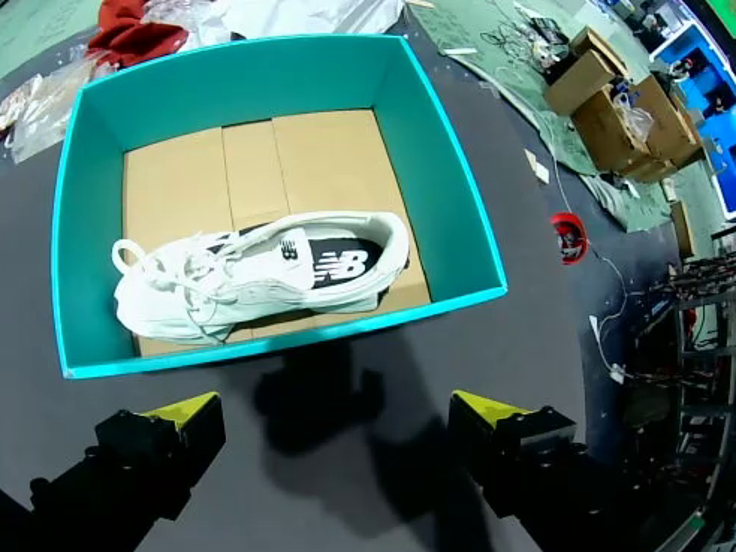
How much distance separates the camera from the surface at (480, 287)?
A) 14 cm
B) 28 cm
B) 28 cm
How much distance separates the camera from the surface at (590, 308)?
A) 76 cm
B) 148 cm
B) 148 cm
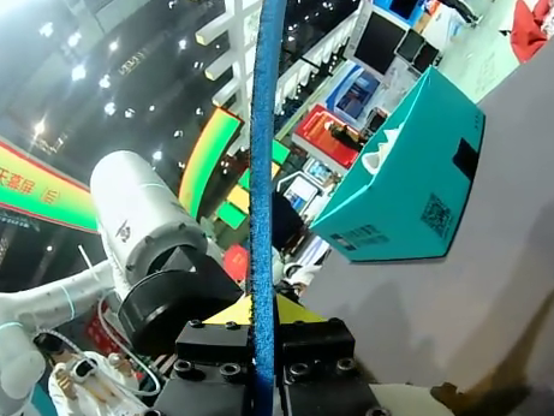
How much distance separates the camera from the surface at (161, 7)?
A) 875 cm
B) 402 cm
C) 1908 cm
D) 184 cm
B) 402 cm
How much distance separates the camera from the surface at (258, 281)?
A) 4 cm
B) 16 cm
C) 8 cm
C) 8 cm
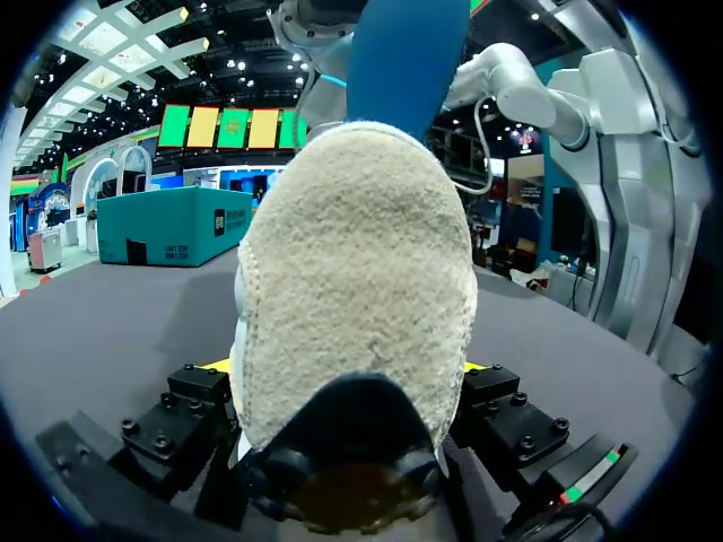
How much distance separates the camera from the surface at (163, 197)?
A) 31 cm
B) 122 cm
C) 61 cm
A) 31 cm
How much distance separates the camera from the surface at (530, 155)?
A) 435 cm
B) 676 cm
C) 280 cm
C) 280 cm
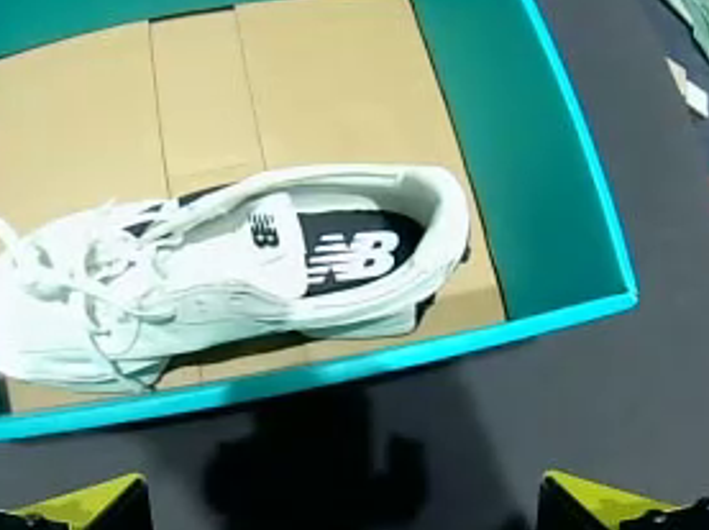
How much distance separates the camera from the surface at (310, 341)?
A) 248 cm
B) 34 cm
C) 128 cm
D) 66 cm
B) 34 cm
How much distance separates the camera from the surface at (116, 162)?
A) 34 cm
B) 9 cm
C) 17 cm
A) 34 cm
